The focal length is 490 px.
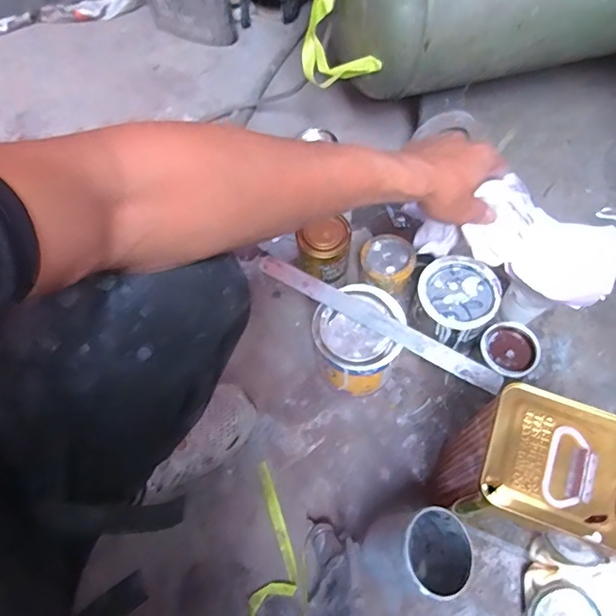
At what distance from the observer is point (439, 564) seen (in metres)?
0.520

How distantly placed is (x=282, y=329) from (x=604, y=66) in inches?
30.99

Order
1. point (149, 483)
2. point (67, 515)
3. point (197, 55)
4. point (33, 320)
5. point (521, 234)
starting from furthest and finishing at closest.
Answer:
point (197, 55), point (149, 483), point (521, 234), point (67, 515), point (33, 320)

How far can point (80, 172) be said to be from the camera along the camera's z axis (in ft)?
0.771

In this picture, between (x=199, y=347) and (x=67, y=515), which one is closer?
(x=199, y=347)

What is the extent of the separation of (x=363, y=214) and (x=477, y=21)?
1.039 ft

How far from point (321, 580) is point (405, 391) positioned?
0.257 m

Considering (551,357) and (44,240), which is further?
(551,357)

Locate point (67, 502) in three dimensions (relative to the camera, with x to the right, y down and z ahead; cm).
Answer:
(-17.2, 14.0, 35.0)

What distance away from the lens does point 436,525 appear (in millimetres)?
523

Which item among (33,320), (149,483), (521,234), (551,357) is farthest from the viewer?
(551,357)

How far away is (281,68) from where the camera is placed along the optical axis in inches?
36.36

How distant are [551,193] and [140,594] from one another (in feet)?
2.595

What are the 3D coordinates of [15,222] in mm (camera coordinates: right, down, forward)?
(-113, -33, 189)

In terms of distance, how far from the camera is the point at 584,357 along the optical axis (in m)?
0.687

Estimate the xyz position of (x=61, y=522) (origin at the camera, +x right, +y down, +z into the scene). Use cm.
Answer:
(-17.8, 15.5, 35.1)

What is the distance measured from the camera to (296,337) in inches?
28.05

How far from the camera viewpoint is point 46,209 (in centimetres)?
20.3

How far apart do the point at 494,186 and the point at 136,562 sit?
58.1 centimetres

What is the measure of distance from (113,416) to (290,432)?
0.355 meters

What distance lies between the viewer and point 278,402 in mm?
668

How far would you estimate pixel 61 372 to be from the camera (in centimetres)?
31.2

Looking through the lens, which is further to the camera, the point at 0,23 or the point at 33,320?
the point at 0,23
